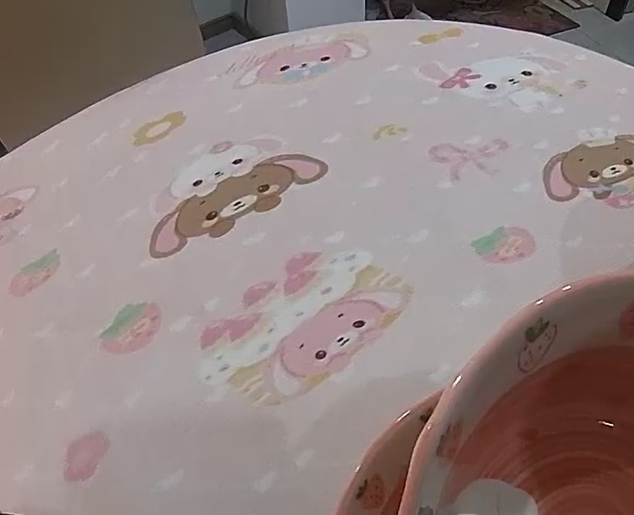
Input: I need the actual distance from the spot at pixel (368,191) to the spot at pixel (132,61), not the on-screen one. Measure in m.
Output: Around 1.062 m, point to point.
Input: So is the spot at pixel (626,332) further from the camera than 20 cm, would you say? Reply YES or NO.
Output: NO
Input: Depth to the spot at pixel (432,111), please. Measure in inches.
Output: Maybe 11.9 in.
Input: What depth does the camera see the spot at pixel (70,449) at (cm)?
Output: The spot at pixel (70,449) sits about 20.9 cm away.
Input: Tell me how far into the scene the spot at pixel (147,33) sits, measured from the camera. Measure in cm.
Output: I'd estimate 108.7 cm.
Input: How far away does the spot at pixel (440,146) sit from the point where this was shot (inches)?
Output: The spot at pixel (440,146) sits about 11.2 in away.
